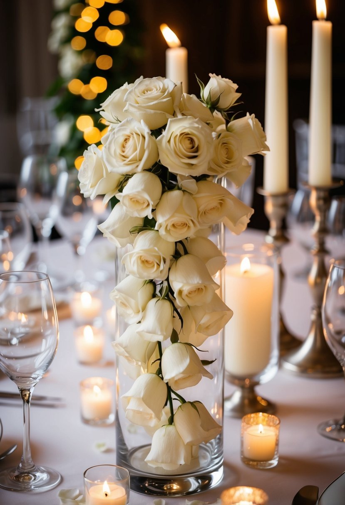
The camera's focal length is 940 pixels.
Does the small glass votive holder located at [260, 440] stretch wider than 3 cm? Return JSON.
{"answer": true}
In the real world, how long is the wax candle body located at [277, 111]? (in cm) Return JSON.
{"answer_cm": 23.8}
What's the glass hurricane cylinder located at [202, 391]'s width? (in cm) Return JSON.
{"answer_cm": 11.2}
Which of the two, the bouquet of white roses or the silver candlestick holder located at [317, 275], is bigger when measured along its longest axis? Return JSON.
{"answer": "bouquet of white roses"}
